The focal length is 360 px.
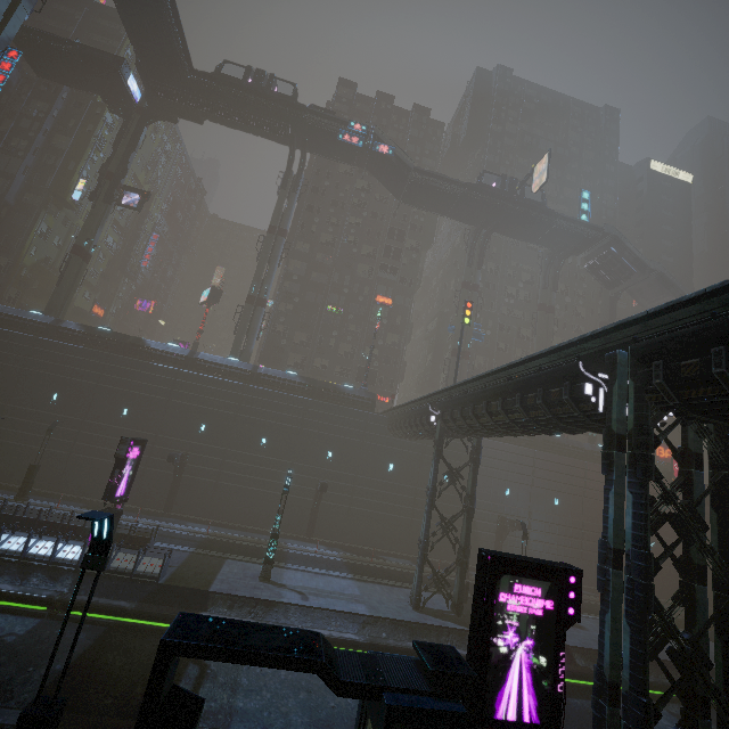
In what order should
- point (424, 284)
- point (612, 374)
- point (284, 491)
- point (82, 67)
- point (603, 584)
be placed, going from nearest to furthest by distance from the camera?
point (603, 584), point (612, 374), point (284, 491), point (82, 67), point (424, 284)

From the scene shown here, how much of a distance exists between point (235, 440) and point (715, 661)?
31469mm

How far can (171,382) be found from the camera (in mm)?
32812

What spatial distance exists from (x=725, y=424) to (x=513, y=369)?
6539 mm

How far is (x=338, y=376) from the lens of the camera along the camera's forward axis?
47.4m

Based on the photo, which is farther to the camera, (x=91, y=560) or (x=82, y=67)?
(x=82, y=67)

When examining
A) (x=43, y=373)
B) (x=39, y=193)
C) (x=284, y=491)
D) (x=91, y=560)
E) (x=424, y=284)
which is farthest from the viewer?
(x=424, y=284)

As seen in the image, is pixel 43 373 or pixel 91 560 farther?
pixel 43 373

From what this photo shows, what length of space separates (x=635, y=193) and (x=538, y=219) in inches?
1545

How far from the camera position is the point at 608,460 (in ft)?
33.6

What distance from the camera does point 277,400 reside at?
3428cm

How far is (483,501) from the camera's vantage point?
3578 cm

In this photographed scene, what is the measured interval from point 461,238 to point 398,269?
587 inches

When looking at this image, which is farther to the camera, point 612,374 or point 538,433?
point 538,433

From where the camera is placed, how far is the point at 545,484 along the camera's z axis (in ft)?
123

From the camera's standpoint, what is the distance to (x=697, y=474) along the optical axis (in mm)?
10414

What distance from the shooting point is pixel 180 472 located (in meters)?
30.6

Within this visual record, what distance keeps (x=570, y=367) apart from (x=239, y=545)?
2430 cm

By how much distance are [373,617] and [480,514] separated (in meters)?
20.1

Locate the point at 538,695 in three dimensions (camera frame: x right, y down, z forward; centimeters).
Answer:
(361, 688, 757)

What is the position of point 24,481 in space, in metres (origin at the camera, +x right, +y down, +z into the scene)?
(-23.57, 8.09, 25.27)

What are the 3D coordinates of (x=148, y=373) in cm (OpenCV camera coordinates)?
(-1936, 77, 3269)

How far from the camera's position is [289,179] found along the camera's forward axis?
145ft
